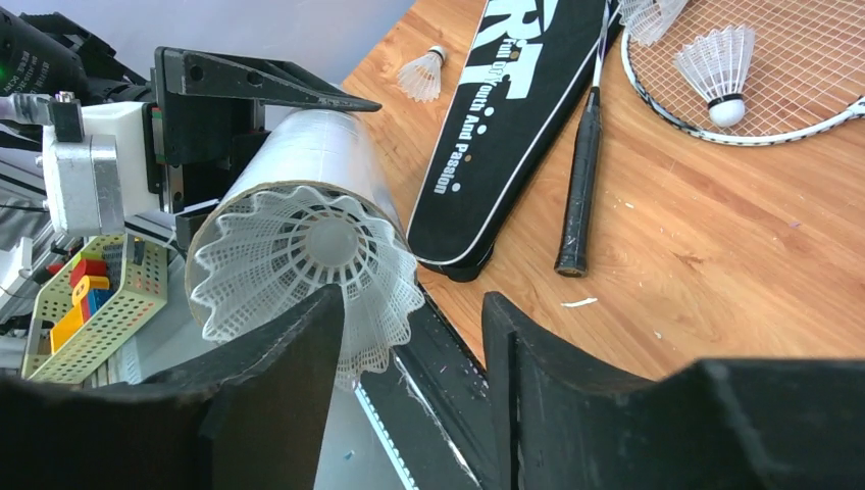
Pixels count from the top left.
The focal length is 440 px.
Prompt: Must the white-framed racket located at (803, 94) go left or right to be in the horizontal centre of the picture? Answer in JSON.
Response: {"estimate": "left"}

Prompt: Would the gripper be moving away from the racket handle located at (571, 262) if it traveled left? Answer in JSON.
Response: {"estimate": true}

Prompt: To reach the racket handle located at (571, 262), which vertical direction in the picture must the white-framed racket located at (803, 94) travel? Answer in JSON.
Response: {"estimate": "down"}

